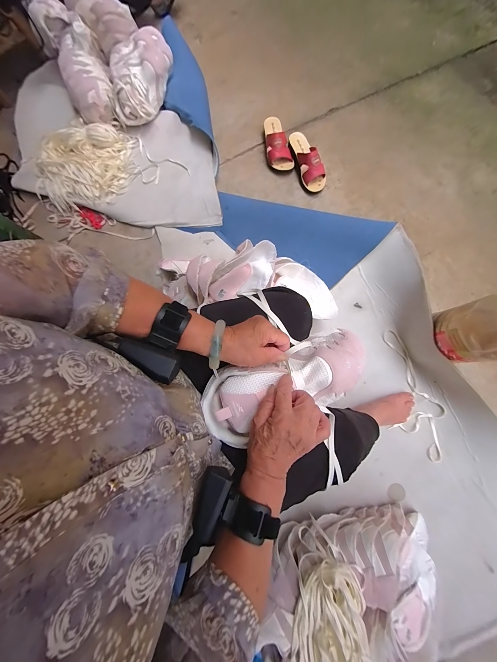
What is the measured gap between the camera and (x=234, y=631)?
0.742 ft

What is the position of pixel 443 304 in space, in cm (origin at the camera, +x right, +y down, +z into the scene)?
(64.8, -9.0, 79.2)

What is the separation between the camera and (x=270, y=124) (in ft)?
2.91

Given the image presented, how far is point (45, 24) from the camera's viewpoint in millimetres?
829

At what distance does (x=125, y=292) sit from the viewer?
277 mm

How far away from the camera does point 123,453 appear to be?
21.0 centimetres

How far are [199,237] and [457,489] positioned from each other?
1120 millimetres

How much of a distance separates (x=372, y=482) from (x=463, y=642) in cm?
43.9

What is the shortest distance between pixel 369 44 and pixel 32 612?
1.68 m

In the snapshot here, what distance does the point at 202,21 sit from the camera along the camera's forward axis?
0.99 meters

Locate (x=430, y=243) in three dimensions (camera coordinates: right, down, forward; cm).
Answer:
(62.4, -30.2, 81.7)

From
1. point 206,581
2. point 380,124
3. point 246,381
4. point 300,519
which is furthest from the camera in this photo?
point 380,124

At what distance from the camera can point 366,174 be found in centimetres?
87.5

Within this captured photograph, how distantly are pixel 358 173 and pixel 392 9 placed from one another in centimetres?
81.5

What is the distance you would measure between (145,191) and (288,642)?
128.9 centimetres

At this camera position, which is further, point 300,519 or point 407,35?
point 407,35

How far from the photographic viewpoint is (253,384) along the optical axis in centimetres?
36.3

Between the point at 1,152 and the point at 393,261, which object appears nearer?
the point at 393,261

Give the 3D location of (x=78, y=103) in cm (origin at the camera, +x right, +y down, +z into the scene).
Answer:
(-58.4, -78.8, 85.0)

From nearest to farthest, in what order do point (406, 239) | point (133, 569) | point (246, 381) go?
point (133, 569) → point (246, 381) → point (406, 239)

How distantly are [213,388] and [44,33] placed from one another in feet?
4.51

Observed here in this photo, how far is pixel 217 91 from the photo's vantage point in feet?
3.14

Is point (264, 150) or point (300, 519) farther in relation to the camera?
point (264, 150)
